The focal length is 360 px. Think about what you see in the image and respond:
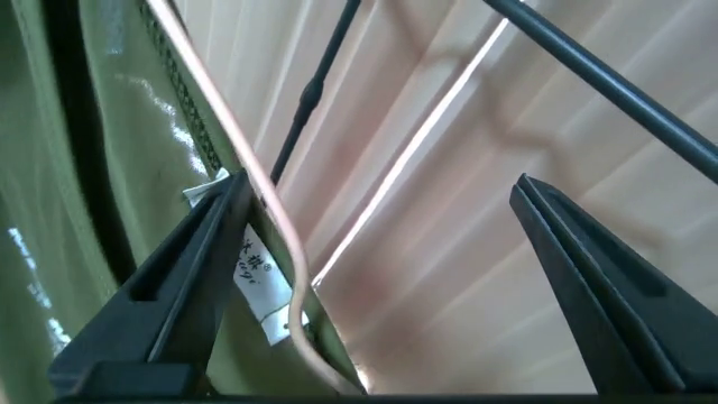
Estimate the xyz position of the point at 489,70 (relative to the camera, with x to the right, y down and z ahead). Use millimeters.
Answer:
(204, -202, 553)

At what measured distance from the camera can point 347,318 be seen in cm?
109.5

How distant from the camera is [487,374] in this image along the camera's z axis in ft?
2.734

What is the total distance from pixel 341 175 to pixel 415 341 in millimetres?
473

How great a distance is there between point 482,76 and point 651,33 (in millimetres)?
208

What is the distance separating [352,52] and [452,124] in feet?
0.810

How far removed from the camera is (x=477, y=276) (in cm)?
73.2

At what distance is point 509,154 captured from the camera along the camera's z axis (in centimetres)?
60.2

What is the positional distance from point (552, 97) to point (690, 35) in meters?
0.157

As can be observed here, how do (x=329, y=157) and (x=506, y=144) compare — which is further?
(x=329, y=157)

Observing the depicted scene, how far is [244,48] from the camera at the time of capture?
2.924 feet

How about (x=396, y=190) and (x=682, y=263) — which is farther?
(x=396, y=190)

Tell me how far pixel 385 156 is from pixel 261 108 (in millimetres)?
396

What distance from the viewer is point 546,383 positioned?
2.421 feet

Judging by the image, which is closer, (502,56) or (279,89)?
(502,56)

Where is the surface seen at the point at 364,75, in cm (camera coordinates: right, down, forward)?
(1.4, -23.9, 68.8)

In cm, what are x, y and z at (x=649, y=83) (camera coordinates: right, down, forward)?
(37.0, -15.0, 45.1)

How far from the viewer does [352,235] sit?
0.916 meters

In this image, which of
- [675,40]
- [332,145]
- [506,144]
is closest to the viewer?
[675,40]

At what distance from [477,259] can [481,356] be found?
0.264 metres

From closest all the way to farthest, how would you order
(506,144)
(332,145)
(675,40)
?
(675,40), (506,144), (332,145)

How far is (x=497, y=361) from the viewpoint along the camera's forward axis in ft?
2.623

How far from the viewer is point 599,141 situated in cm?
51.0
